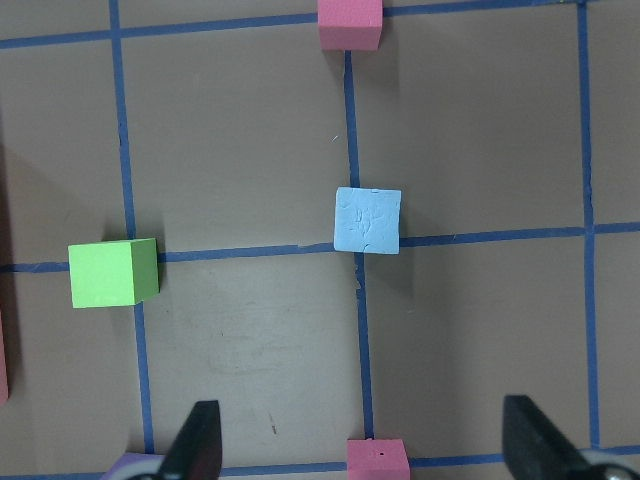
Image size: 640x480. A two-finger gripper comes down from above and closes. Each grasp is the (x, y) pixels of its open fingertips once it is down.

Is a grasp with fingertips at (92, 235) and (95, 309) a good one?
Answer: Yes

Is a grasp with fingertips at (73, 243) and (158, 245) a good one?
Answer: Yes

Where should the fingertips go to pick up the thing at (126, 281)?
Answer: [[110, 231], [126, 311]]

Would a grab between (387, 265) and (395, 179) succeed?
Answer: Yes

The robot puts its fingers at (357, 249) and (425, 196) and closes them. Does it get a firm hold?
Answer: No

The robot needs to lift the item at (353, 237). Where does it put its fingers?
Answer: [[324, 218], [405, 222]]

